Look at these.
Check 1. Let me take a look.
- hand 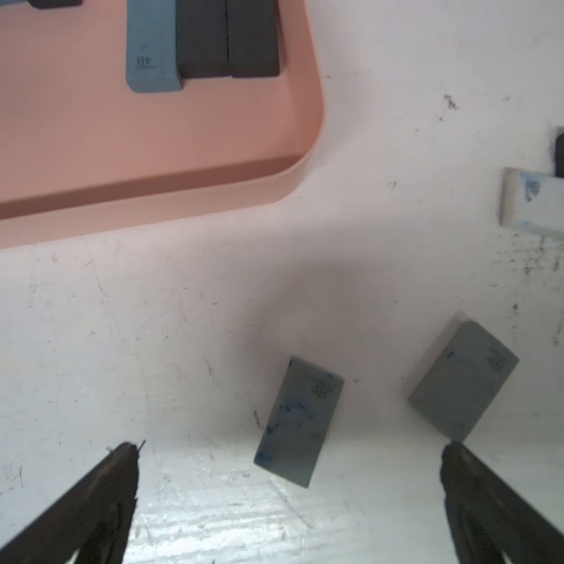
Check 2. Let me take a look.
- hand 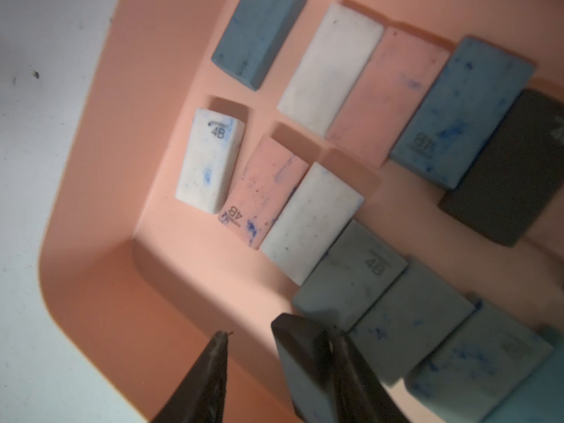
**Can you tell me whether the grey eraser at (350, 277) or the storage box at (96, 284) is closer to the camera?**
grey eraser

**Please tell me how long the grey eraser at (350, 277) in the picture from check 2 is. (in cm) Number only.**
4.0

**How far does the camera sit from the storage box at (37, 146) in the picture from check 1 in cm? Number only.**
15.9

